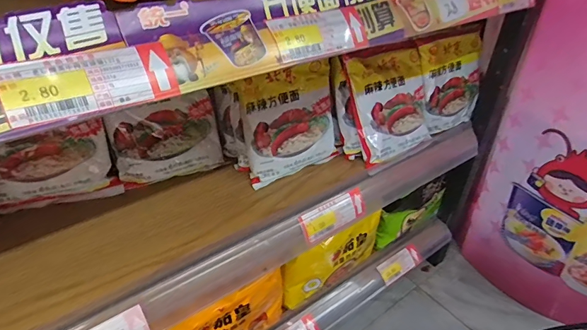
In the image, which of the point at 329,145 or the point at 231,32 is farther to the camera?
the point at 329,145

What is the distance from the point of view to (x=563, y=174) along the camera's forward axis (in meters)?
0.630

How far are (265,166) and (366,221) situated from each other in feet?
0.633

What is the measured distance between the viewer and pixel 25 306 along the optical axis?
0.370m

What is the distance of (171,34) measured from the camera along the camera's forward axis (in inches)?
10.83

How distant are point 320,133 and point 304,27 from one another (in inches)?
9.27

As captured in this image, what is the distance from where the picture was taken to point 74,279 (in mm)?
391

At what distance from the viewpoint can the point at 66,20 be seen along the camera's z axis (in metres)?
0.245

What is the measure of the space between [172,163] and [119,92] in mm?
270

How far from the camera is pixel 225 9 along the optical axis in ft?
0.981

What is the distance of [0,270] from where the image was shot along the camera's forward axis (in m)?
0.399

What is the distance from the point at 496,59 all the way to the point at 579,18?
11.2cm

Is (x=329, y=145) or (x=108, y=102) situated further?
(x=329, y=145)

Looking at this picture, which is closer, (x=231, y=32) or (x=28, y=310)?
(x=231, y=32)

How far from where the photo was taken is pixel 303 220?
0.480 meters

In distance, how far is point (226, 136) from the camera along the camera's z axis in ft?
1.799

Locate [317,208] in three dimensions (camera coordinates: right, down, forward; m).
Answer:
(0.030, 0.053, 0.488)

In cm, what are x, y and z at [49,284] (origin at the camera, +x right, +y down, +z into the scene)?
(-23.0, 11.3, 38.7)

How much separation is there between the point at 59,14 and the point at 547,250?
0.789 metres

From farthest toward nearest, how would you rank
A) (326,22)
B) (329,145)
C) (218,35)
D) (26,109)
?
(329,145) → (326,22) → (218,35) → (26,109)

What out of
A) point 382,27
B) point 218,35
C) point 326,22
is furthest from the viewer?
point 382,27

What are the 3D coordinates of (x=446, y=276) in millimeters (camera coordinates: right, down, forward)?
(330, 241, 858)

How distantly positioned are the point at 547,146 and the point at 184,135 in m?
0.558
